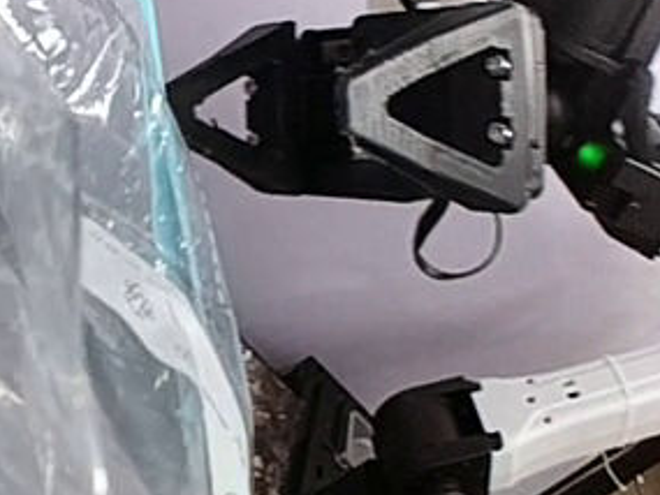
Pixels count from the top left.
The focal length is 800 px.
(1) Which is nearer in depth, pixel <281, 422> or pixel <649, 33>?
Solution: pixel <649, 33>
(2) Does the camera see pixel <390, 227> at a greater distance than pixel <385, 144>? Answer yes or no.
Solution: yes
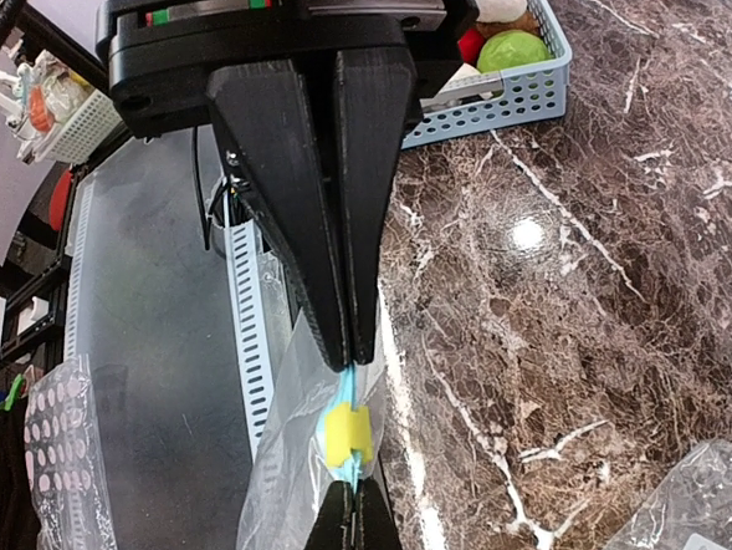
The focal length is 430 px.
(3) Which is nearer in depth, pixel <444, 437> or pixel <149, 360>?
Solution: pixel <444, 437>
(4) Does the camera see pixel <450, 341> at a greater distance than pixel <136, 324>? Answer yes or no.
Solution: no
